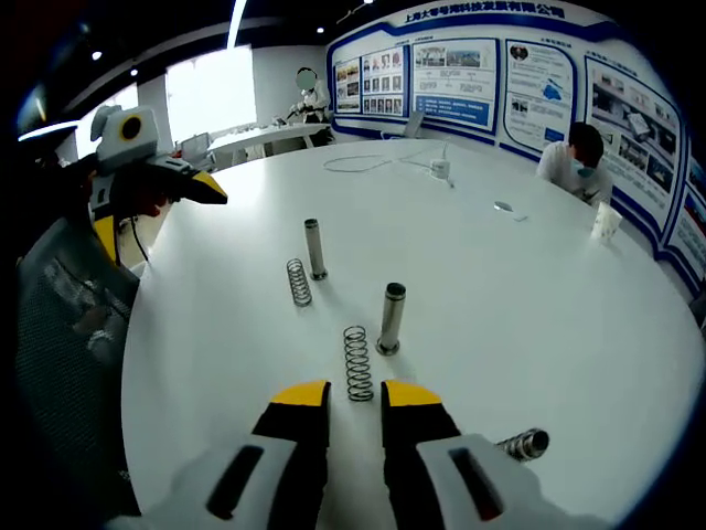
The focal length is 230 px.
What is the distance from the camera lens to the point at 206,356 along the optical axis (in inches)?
5.86

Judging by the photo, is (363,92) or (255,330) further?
(363,92)

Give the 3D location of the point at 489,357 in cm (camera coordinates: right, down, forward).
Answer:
(10.0, 6.5, 14.7)

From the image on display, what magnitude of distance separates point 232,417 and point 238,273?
154mm

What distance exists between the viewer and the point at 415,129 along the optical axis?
2210mm

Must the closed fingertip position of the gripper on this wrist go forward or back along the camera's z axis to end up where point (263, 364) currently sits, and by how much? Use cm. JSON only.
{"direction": "forward", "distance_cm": 2.3}

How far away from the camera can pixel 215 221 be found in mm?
329

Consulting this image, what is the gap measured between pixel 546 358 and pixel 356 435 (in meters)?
0.163

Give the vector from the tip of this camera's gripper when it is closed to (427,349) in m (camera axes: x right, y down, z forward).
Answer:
(0.047, -0.005, 0.032)

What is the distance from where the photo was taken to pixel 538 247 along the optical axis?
0.857 feet

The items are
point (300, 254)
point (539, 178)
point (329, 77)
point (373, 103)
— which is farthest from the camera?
point (329, 77)

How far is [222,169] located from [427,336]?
272.9 centimetres

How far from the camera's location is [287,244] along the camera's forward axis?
26.6 centimetres

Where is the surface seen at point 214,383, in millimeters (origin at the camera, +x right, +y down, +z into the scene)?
(-104, 81, 132)

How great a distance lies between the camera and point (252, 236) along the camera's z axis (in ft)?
0.931

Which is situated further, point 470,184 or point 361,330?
point 470,184

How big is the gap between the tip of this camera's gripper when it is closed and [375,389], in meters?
0.019

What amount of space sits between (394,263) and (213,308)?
0.608 feet

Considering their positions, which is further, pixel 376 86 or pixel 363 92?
pixel 363 92

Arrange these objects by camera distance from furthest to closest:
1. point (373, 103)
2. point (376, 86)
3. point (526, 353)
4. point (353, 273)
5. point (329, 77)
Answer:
point (329, 77) → point (373, 103) → point (376, 86) → point (353, 273) → point (526, 353)

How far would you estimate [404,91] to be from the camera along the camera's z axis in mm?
2251

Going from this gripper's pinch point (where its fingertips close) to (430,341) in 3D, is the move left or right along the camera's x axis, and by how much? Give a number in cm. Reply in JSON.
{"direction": "right", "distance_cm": 5.1}

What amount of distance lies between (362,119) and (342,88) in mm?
919

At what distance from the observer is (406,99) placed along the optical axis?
2306 mm

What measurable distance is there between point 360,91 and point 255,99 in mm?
1939

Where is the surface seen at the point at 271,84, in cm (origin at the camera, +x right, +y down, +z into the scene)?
(-158.5, -348.8, 305.8)

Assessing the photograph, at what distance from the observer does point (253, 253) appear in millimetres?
255
